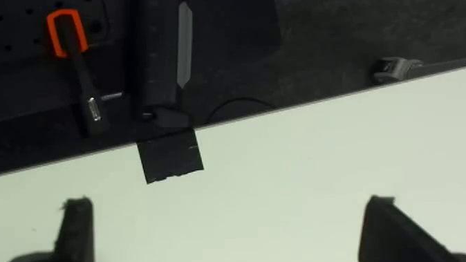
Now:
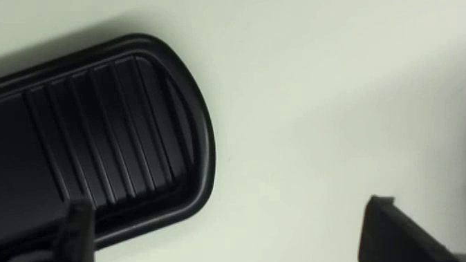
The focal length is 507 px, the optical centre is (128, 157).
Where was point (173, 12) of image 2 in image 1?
[109, 255]
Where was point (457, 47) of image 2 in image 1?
out of view
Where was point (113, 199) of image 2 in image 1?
out of view
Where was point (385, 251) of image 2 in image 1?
on the gripper
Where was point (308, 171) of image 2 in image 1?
out of view
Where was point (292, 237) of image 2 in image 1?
out of view
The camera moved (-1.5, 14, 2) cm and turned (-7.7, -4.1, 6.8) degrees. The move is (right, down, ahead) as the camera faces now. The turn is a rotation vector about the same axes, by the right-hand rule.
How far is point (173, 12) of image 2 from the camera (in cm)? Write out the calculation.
Match in image 1: (109, 255)
Lens distortion: small
Corrected for the turn = (109, 255) rotated by (7.7, 4.1, -6.8) degrees = (153, 185)
Shift in y = 185 - 12 = 173 px
Pixels from centre = 185 - 157 = 28 px
Depth = (focal length * move down - pixels from centre * move ahead) / shift = (507 * 14 - 28 * 2) / 173 = (7098 - 56) / 173 = 7042 / 173 = 40.7 cm
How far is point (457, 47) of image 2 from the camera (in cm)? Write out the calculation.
Match in image 1: out of view, so can't triangulate
Estimated depth ≈ 42.8 cm
